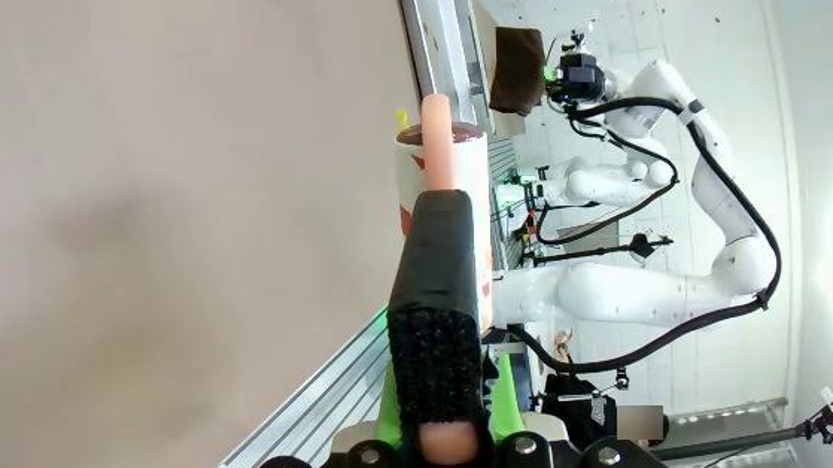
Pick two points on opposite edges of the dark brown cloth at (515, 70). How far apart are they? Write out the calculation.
Real span ≈ 8.0 cm
Opposite edges: (496, 69), (542, 73)
Span in the image = √((542 - 496)² + (73 - 69)²) = 46 px
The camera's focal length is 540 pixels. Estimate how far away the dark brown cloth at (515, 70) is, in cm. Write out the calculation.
Depth = focal length × real span / span in the image = 540 × 8.0 / 46 = 93.9 cm
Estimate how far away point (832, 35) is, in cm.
226.8
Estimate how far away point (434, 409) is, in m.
0.111
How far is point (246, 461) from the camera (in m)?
0.337
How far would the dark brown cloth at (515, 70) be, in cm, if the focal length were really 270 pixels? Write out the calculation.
Depth = focal length × real span / span in the image = 270 × 8.0 / 46 = 47.0 cm
